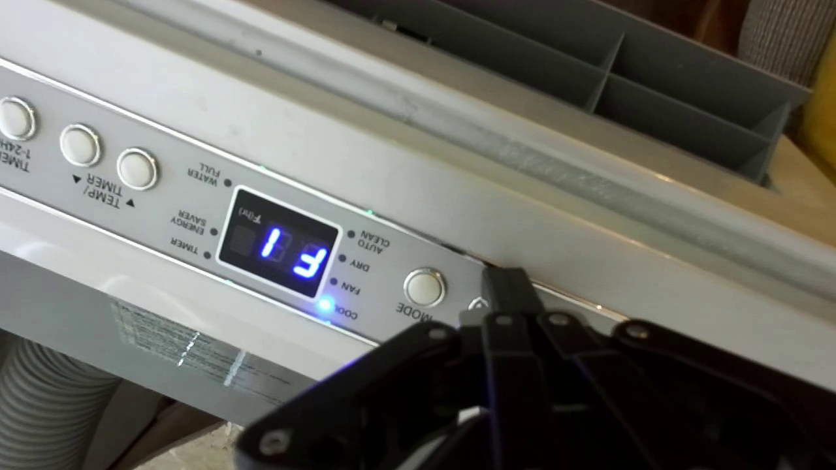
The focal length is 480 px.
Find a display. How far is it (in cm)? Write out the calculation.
Location: (277, 242)
Endpoints: (226, 223), (328, 262)
Size in the image = sqrt((328 - 226)^2 + (262 - 223)^2) = 109 px
Real size ≈ 4.1 cm
Distance = focal length * real size / size in the image = 480 * 4.1 / 109 = 18.1 cm
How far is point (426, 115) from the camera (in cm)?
17.6
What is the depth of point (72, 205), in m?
0.18
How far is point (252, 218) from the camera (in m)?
0.18
